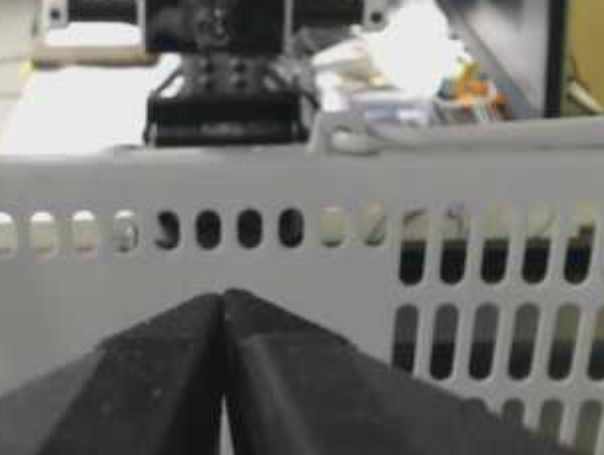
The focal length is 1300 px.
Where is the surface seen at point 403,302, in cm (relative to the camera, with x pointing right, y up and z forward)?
(3.8, -2.8, 49.2)

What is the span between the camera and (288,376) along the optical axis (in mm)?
114

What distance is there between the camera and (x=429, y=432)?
0.099m

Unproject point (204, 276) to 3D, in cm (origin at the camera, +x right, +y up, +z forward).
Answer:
(-3.7, -1.8, 48.4)

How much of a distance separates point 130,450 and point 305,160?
0.373m

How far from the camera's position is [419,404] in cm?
10.6

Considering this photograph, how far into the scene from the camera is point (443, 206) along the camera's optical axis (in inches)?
18.84

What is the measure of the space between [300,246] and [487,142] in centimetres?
7.8

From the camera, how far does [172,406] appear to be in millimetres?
107

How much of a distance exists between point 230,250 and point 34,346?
0.277 ft

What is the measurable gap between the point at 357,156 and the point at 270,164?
0.105ft

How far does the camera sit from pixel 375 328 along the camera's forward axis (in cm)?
49.7

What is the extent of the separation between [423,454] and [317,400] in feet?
0.053

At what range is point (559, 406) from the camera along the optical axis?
544 millimetres

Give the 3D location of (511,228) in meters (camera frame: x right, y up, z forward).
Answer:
(0.076, -0.001, 0.483)

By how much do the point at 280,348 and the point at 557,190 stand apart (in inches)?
14.35

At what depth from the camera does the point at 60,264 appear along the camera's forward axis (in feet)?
1.563

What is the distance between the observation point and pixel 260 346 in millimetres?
126
